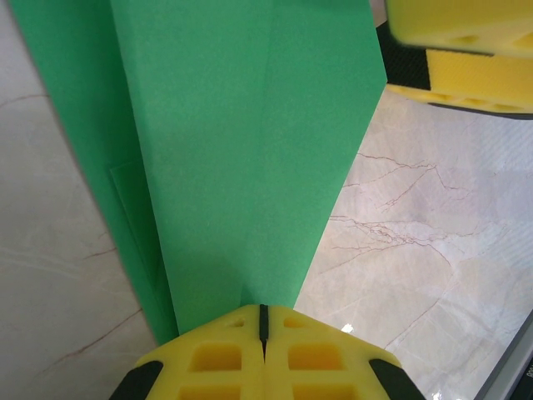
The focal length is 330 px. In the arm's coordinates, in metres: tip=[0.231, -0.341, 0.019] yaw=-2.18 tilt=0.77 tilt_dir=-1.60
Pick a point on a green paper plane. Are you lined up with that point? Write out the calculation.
Green paper plane: at (241, 150)
Spot straight below the gripper: (256, 320)
Offset right in the image ≈ -0.009 m
Offset up in the image ≈ 0.048 m
Image right, in the arm's axes = (cos(yaw), sin(yaw)) = (cos(-2.18), sin(-2.18)) = (-0.572, -0.820)
Image up, in the arm's axes = (-sin(yaw), cos(yaw)) = (0.820, -0.572)
Move = offset right · image right + offset up · image up = -0.009 · (-0.572, -0.820) + 0.048 · (0.820, -0.572) = (0.045, -0.020) m
Goal = tip + move = (0.231, -0.341) + (0.045, -0.020) = (0.276, -0.361) m
Distance to move = √(0.045² + (-0.020)²) = 0.049 m
Lined up (within 0.02 m)? 0.049 ≥ 0.02, so no
